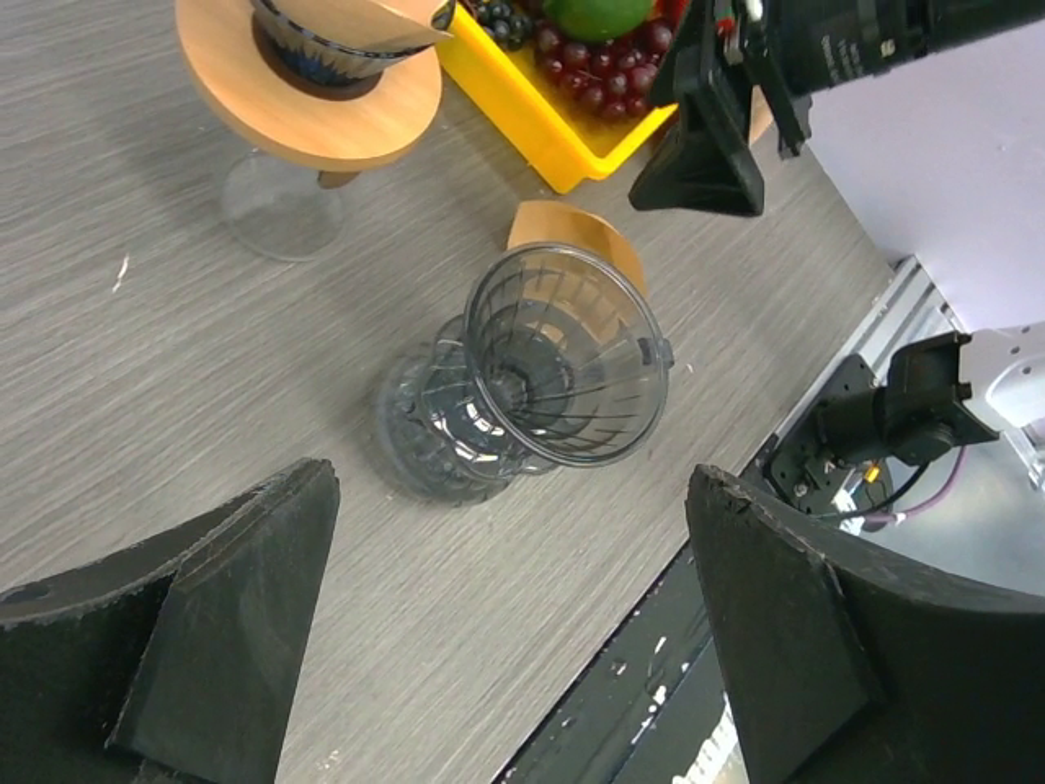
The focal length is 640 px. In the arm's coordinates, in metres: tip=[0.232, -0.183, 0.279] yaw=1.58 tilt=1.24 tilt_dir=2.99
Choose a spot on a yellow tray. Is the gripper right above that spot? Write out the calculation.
Yellow tray: pixel (567, 146)
Spot straight below the gripper: (317, 559)
Gap right in the image ≈ 0.140 m
Gap up in the image ≈ 0.296 m
Image right, in the arm's axes = (cos(yaw), sin(yaw)) = (cos(1.58), sin(1.58)) = (-0.009, 1.000)
Image up, in the arm's axes = (-sin(yaw), cos(yaw)) = (-1.000, -0.009)
Move = gap right × image right + gap up × image up = 0.140 × (-0.009, 1.000) + 0.296 × (-1.000, -0.009) = (-0.297, 0.137) m
Target = tip + move = (0.232, -0.183) + (-0.297, 0.137) = (-0.065, -0.046) m
Distance to move = √((-0.297)² + 0.137²) = 0.327 m
Lined up (within 0.02 m)? 0.327 ≥ 0.02, so no
